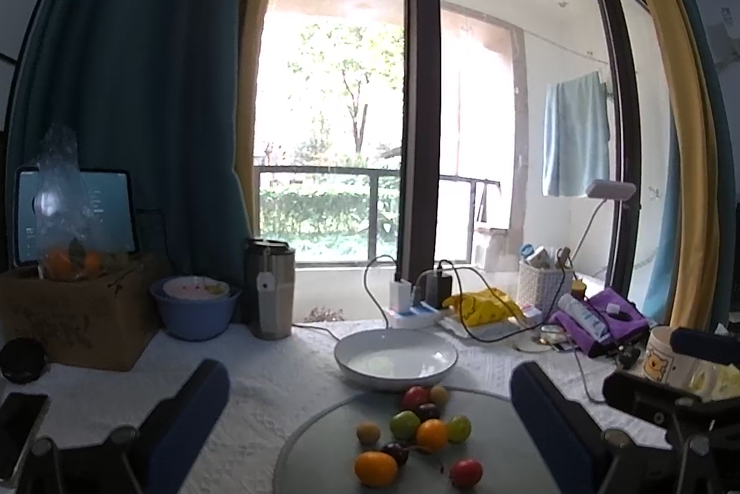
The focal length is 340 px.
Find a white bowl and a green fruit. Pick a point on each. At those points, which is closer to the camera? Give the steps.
White bowl: at (385, 359), depth ≈ 50.1 cm
Green fruit: at (403, 424), depth ≈ 31.9 cm
Comparison: 31.9 < 50.1
Closer to the camera: green fruit
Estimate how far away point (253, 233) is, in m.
0.578
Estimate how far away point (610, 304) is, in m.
0.546
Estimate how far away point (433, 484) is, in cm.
25.9
